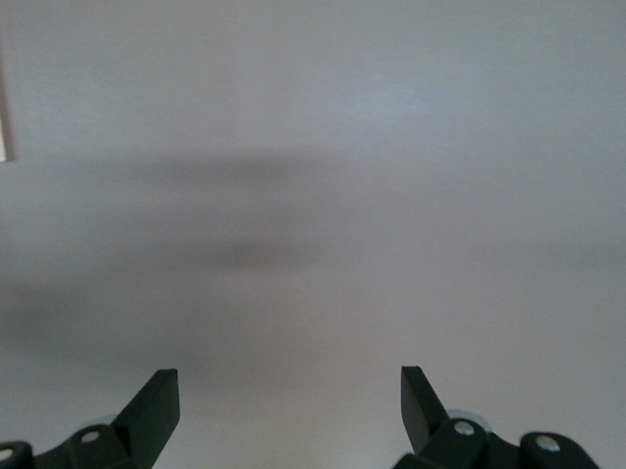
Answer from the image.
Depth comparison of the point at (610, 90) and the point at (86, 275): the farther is the point at (86, 275).
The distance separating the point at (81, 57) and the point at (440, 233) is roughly 0.430 m.
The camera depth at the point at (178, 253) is 0.444 m.
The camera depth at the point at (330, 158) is 0.414 m.
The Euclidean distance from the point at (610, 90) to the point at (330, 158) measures 0.300 m.
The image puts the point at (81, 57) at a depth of 0.390 m.
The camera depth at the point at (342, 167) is 0.416 m.
